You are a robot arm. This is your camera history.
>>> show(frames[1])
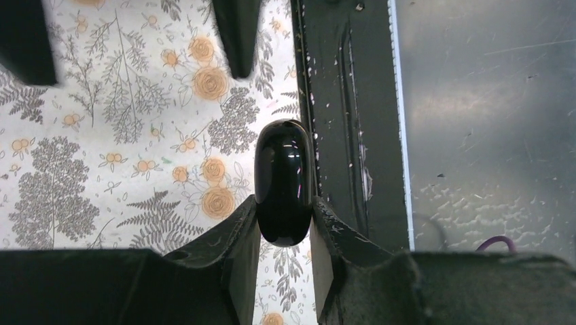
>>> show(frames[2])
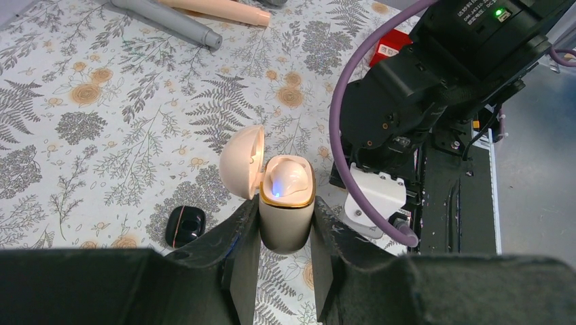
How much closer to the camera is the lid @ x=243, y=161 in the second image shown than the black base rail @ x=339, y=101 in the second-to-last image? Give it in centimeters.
27.1 centimeters
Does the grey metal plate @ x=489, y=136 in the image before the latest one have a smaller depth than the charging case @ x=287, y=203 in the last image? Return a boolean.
False
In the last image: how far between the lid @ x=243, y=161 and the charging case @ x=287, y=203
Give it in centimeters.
About 2.3 centimeters
